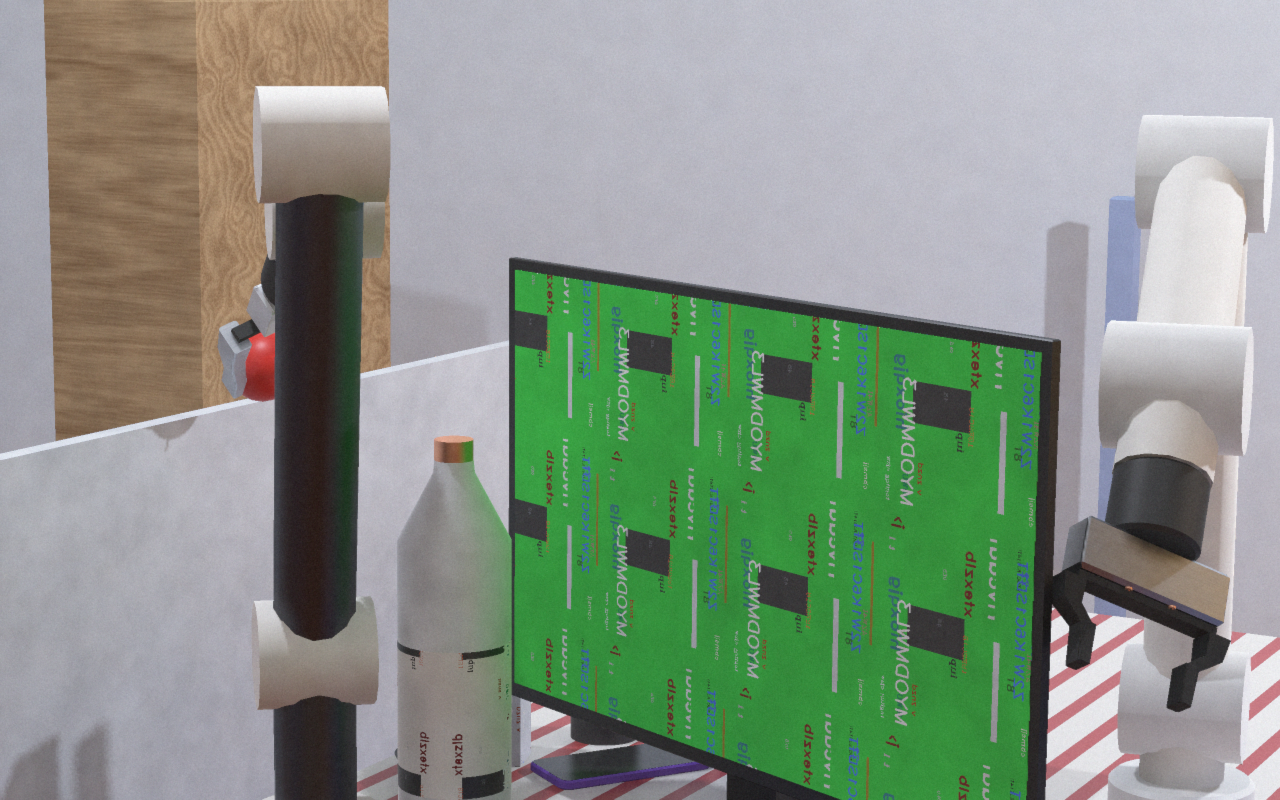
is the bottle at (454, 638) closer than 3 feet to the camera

No

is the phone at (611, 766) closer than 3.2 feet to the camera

No

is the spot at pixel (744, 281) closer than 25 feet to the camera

Yes

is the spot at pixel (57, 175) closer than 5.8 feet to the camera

No

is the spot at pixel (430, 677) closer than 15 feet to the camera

Yes

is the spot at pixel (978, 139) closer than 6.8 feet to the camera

No

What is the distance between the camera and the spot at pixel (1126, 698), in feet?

Close to 6.8 feet.

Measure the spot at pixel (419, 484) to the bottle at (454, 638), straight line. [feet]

That's roughly 2.4 feet.

